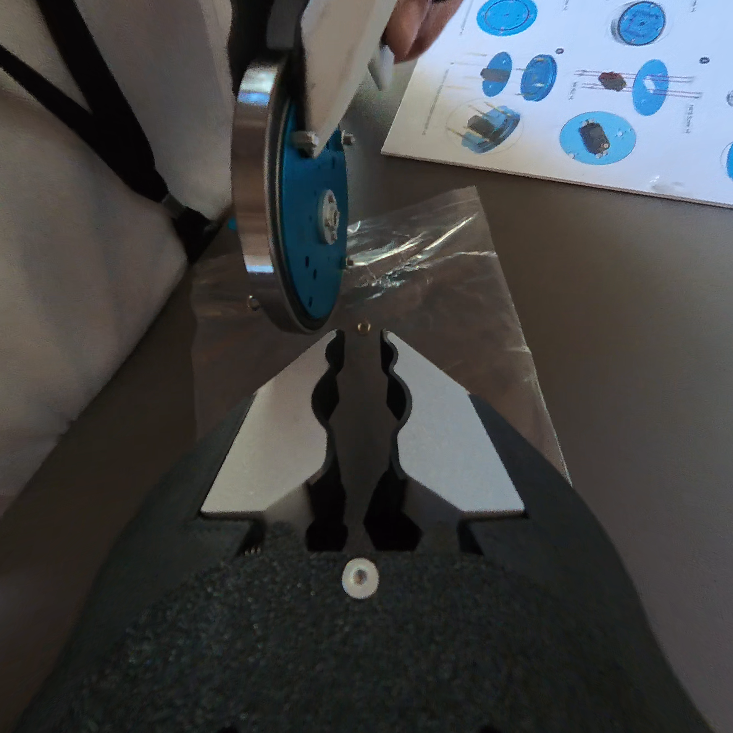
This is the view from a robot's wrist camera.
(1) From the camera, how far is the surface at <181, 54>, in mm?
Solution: About 162 millimetres.
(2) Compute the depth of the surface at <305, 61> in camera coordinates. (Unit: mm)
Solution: About 82 millimetres.
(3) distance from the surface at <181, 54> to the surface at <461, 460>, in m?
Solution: About 0.240 metres.
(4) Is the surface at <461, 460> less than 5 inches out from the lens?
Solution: Yep.
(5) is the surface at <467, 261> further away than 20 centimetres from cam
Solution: Nope.
